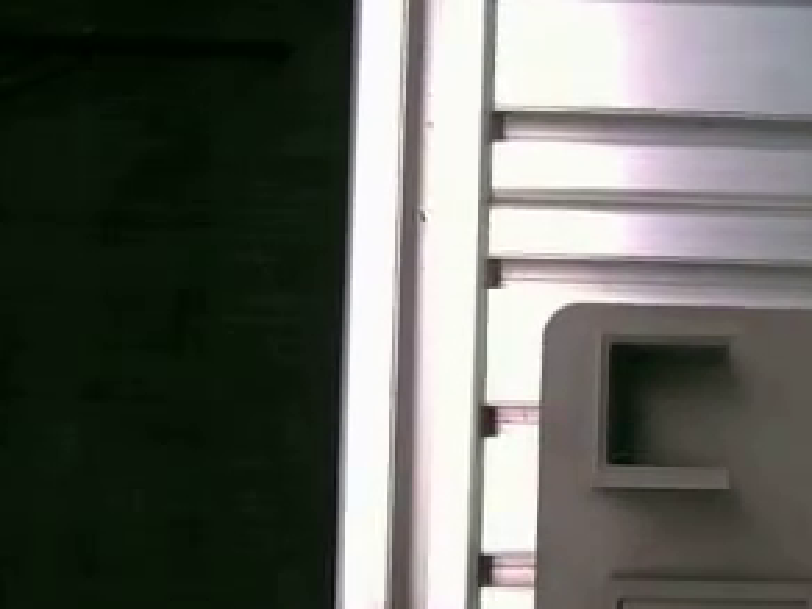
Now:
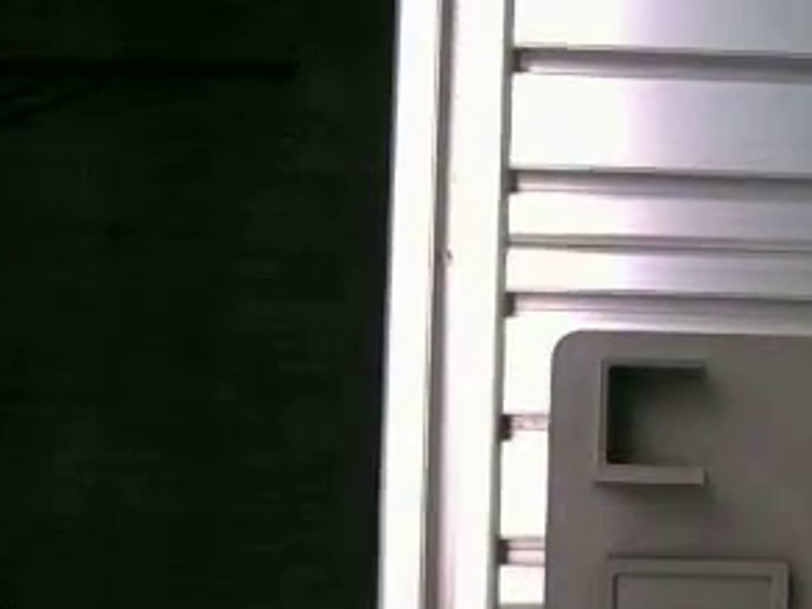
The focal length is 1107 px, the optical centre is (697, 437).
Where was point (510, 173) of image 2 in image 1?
[494, 117]
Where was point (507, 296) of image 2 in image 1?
[491, 263]
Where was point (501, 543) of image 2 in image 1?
[484, 559]
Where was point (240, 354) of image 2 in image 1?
[232, 348]
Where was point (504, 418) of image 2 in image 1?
[488, 410]
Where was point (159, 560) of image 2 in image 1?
[148, 564]
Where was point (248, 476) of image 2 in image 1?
[241, 476]
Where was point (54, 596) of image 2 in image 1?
[38, 602]
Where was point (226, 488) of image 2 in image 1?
[217, 488]
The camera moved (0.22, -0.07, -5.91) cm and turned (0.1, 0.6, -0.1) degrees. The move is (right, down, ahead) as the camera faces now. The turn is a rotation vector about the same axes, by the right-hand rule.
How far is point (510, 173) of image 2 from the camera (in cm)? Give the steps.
Same point in image 1: (494, 117)
Lens distortion: small
Corrected for the turn = (494, 117) rotated by (-0.1, -0.6, 0.1) degrees = (483, 118)
Disparity in y = 118 − 173 = -55 px
Pixels from centre = 118 − 437 = -319 px
Depth = (focal length × move down − pixels from centre × move ahead) ÷ disparity = (1107 × (-0.07) − (-319) × (-5.91)) ÷ (-55) = (-77.49 − 1885.29) ÷ (-55) = -1962.78 ÷ (-55) = 35.7 cm
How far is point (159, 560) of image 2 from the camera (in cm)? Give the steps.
Same point in image 1: (148, 564)
Lens distortion: small
Corrected for the turn = (148, 564) rotated by (-0.1, -0.6, 0.1) degrees = (133, 566)
Disparity in x = 133 − 159 = -26 px
Pixels from centre = 133 − 697 = -564 px
Depth = (focal length × move right − pixels from centre × move ahead) ÷ disparity = (1107 × 0.22 − (-564) × (-5.91)) ÷ (-26) = (243.54 − 3333.24) ÷ (-26) = -3089.7 ÷ (-26) = 118.8 cm
